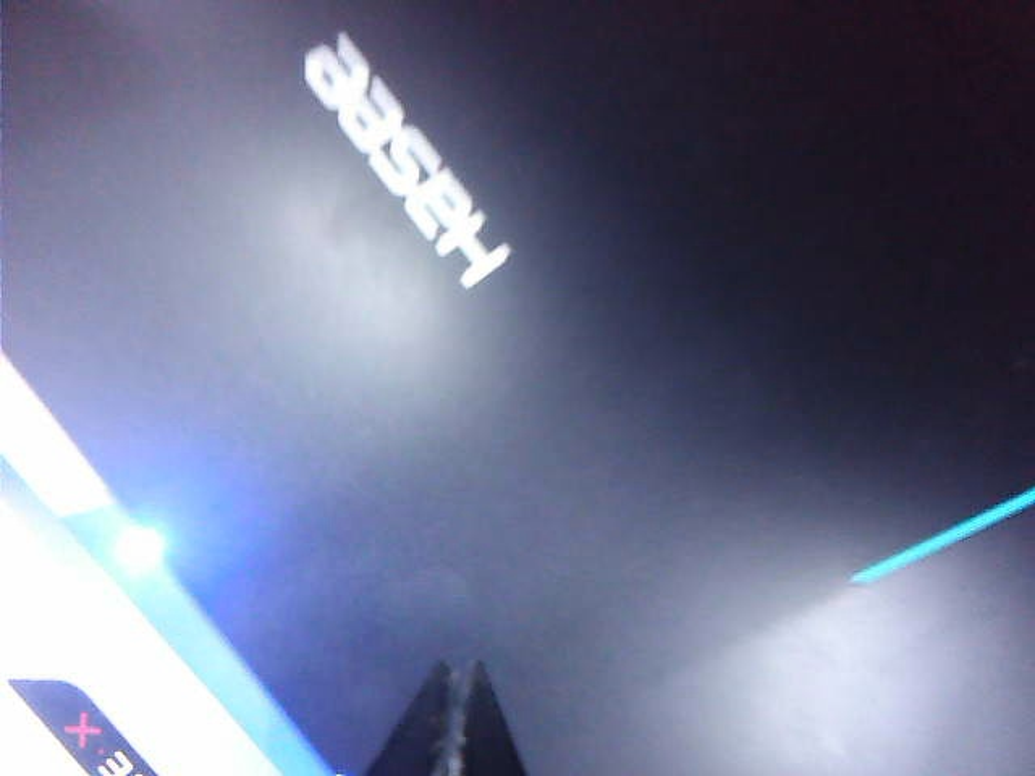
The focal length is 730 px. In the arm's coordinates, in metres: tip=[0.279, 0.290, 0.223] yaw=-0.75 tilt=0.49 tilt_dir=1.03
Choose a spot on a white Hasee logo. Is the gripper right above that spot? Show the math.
White Hasee logo: pixel (406, 162)
Going straight down, the gripper lands at: (544, 489)
Gap right in the image ≈ -0.040 m
Gap up in the image ≈ 0.091 m
Image right, in the arm's axes = (cos(yaw), sin(yaw)) = (cos(-0.75), sin(-0.75)) = (0.732, -0.682)
Image up, in the arm's axes = (-sin(yaw), cos(yaw)) = (0.682, 0.732)
Move = gap right * image right + gap up * image up = -0.040 * (0.732, -0.682) + 0.091 * (0.682, 0.732) = (0.033, 0.094) m
Target = tip + move = (0.279, 0.290) + (0.033, 0.094) = (0.312, 0.384) m
Distance to move = sqrt(0.033^2 + 0.094^2) = 0.100 m
Lined up (within 0.02 m)? 0.100 >= 0.02, so no
